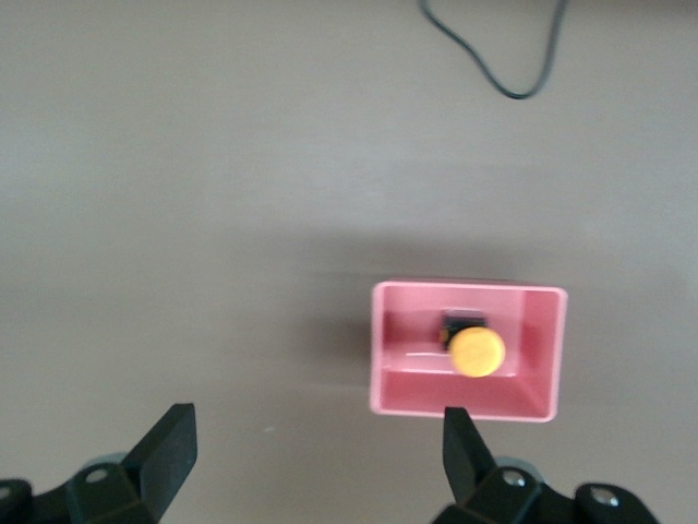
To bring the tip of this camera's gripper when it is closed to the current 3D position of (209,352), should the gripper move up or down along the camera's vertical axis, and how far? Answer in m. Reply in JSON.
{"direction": "down", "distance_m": 0.029}

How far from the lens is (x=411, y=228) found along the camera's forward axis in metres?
0.393

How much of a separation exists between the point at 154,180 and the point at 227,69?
0.126 m

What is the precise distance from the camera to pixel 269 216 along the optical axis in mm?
401

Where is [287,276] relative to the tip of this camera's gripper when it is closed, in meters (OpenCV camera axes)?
(-0.051, -0.047, 0.243)

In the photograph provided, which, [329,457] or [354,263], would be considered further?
[329,457]

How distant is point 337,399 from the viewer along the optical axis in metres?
0.419

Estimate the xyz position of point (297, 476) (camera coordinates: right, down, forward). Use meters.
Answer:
(-0.056, 0.219, 0.433)

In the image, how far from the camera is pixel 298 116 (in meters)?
0.387

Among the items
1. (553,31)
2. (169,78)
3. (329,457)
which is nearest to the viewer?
(553,31)

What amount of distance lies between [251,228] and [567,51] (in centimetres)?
32.4

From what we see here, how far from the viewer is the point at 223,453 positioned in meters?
0.436

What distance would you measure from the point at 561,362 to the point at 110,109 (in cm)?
49.2

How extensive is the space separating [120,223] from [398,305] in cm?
28.3

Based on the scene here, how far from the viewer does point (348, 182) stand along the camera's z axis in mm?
392

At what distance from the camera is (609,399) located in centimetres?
39.9

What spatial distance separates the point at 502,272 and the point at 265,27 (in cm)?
31.1

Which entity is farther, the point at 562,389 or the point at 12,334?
the point at 12,334

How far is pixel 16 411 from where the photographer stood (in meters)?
0.447

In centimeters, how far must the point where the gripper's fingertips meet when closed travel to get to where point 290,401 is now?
27.6

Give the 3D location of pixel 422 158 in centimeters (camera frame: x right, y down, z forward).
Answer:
(6.4, -9.5, 38.4)

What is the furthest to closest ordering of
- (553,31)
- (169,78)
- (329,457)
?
(329,457), (169,78), (553,31)

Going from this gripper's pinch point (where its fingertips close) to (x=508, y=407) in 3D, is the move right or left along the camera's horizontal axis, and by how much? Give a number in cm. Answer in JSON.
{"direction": "right", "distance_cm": 14.2}

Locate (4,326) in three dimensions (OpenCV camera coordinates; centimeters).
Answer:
(-36.1, 6.6, 43.5)

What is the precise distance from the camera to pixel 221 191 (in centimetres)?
40.1

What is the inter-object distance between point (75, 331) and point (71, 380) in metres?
0.054

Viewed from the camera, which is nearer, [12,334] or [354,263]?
[354,263]
